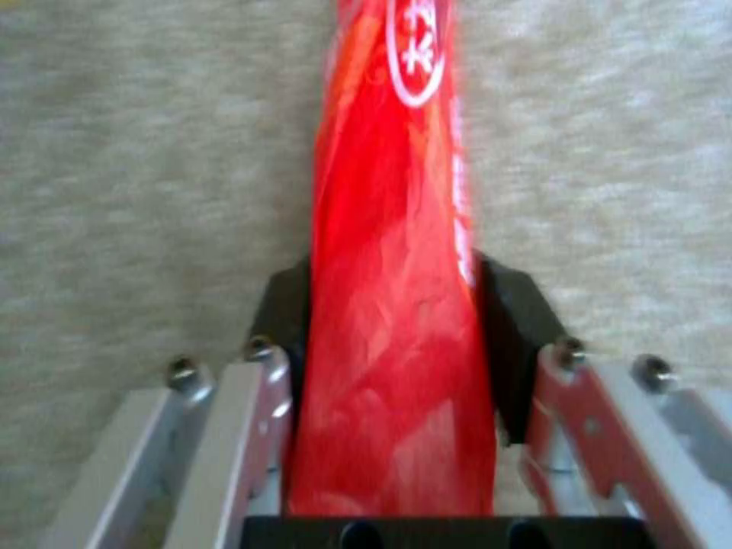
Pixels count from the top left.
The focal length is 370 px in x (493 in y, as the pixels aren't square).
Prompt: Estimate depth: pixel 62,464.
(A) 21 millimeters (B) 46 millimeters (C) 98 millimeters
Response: C

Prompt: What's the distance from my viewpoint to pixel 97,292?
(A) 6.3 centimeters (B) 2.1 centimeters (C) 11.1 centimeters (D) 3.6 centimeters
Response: C

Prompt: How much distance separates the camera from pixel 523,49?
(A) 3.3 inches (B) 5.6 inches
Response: B

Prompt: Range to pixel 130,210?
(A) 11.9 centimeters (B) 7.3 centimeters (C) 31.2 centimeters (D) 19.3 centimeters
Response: A

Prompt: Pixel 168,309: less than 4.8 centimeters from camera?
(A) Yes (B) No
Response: B

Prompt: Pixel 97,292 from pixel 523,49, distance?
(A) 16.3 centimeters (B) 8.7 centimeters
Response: A

